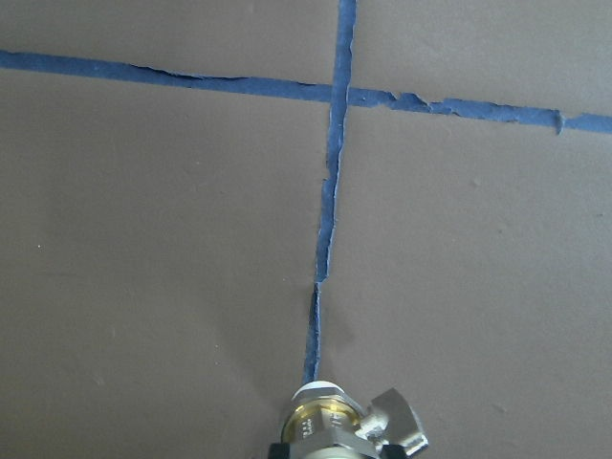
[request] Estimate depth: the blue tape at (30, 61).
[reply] 243 millimetres
